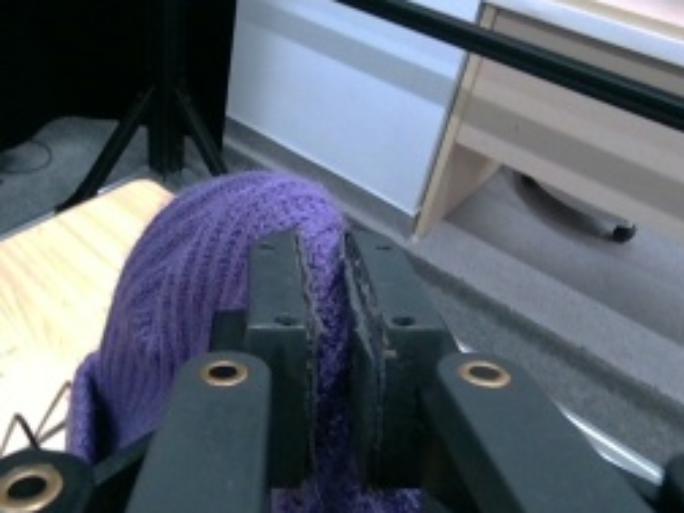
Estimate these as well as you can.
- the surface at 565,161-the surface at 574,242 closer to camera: The surface at 565,161
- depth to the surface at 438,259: 1.67 metres
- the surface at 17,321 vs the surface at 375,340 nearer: The surface at 375,340
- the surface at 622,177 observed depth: 1.35 metres
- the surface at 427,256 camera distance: 1.66 metres
